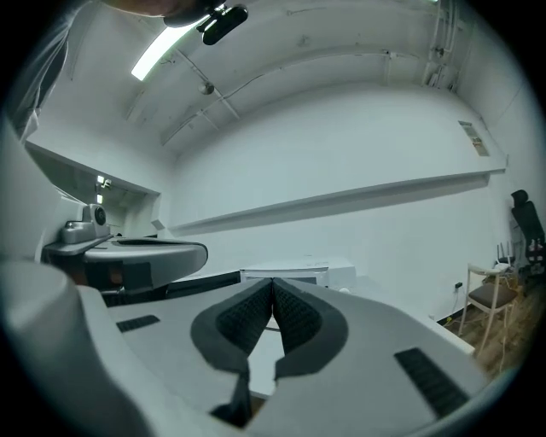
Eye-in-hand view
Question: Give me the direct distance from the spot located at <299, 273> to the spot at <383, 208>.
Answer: 0.98 m

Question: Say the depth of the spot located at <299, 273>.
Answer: 0.39 m

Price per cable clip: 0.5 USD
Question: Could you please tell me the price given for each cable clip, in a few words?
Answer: 0.5 USD

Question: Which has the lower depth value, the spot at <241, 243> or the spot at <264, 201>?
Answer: The spot at <264, 201>

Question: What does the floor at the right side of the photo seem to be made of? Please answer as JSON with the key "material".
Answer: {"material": "wood"}

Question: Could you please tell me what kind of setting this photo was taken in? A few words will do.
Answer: An indoor room with white walls

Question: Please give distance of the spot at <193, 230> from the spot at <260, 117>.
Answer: 1.84 m

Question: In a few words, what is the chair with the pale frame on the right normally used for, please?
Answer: Sitting on

